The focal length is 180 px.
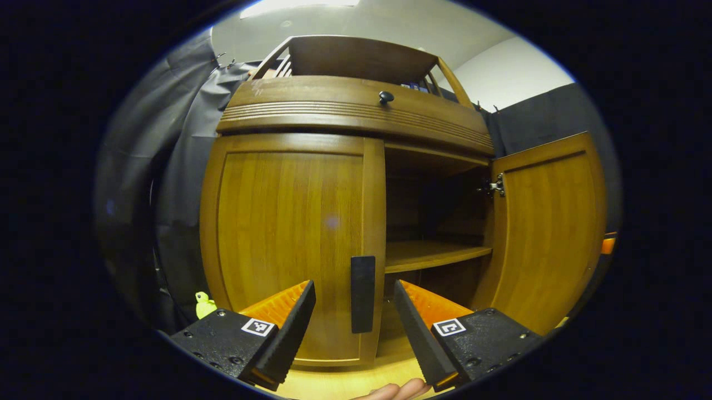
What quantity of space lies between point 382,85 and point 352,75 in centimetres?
45.2

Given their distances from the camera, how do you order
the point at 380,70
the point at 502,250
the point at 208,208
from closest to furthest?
the point at 208,208, the point at 502,250, the point at 380,70

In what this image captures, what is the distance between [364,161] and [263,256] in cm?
19.8

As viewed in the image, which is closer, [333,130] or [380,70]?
[333,130]

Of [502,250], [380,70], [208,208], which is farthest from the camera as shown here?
[380,70]

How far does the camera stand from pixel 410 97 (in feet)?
0.884

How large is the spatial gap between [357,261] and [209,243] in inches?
8.02

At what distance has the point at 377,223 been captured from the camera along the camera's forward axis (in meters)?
0.231

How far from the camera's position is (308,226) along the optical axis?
0.215 meters

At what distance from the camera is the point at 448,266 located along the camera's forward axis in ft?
1.452

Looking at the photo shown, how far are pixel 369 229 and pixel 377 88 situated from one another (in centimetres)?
28.0

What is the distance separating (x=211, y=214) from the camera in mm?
186

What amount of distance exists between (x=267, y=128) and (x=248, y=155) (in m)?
0.054

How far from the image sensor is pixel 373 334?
0.207 m

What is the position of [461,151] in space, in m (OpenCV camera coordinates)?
(0.208, -0.113, 0.284)

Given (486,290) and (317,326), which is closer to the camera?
(317,326)

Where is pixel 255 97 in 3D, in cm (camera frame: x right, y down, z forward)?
(-16.6, -20.2, 21.3)

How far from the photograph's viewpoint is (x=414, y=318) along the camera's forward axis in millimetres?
82

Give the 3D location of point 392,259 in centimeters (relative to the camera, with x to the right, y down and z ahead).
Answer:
(6.2, 10.3, 26.7)

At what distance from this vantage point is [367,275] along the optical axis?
0.611ft

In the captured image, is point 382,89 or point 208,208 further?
point 382,89

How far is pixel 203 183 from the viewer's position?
18.7 centimetres

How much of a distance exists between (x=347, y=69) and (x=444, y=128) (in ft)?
1.782
